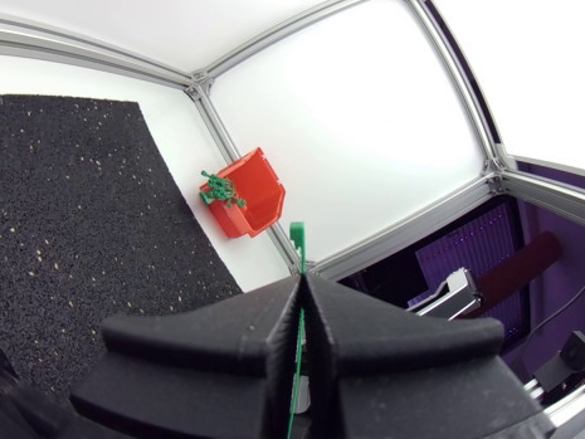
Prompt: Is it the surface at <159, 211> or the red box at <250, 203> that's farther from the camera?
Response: The red box at <250, 203>

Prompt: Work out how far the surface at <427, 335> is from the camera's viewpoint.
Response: ~1.6 in

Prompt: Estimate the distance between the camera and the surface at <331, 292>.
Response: ~3.1 in

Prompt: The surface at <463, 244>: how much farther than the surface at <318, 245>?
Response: ~63.2 in

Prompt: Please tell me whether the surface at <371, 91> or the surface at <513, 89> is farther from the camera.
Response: The surface at <371, 91>

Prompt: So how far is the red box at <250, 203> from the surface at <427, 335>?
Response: ~29.5 in

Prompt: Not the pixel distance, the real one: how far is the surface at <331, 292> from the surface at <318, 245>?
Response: ~33.3 in

